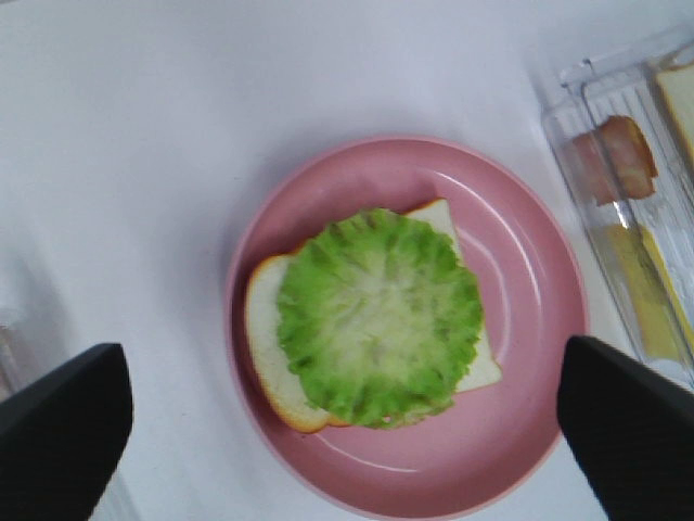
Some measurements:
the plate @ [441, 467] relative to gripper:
Right: 2 in, down: 6 in, forward: 6 in
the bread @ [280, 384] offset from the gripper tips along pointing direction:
5 in
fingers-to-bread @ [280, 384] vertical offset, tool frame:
Down: 4 in
